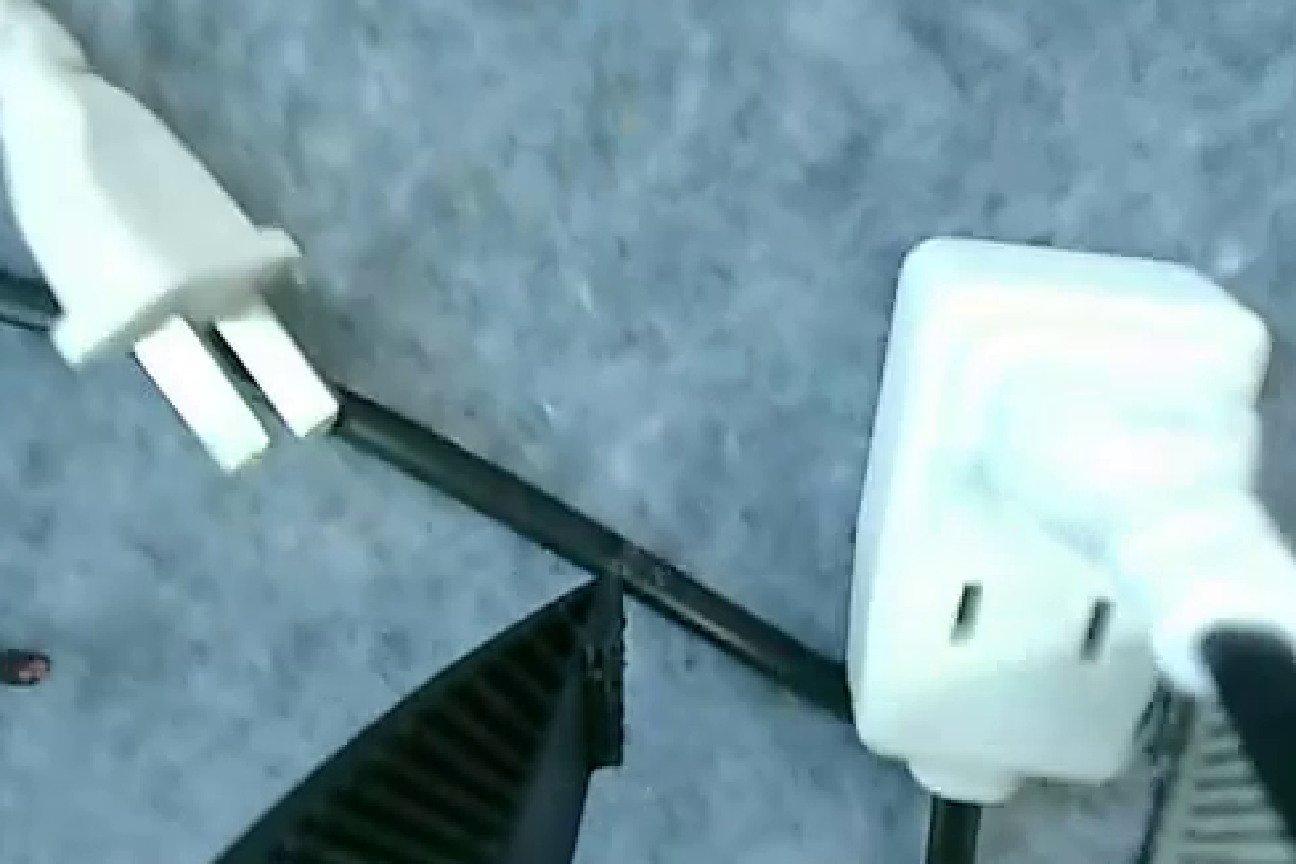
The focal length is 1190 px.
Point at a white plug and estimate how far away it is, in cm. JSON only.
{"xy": [1042, 420], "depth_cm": 9.9}
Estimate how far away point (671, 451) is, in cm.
12.6
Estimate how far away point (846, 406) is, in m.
0.122
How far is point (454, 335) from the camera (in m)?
0.124
